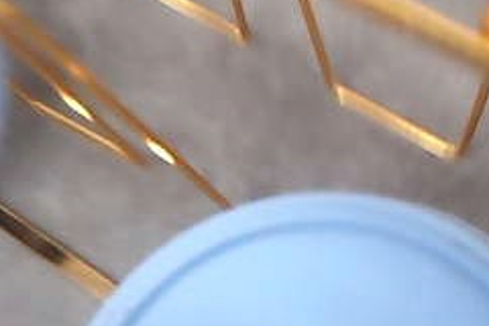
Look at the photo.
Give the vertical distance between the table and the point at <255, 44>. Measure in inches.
0.0
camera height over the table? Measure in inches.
10.5
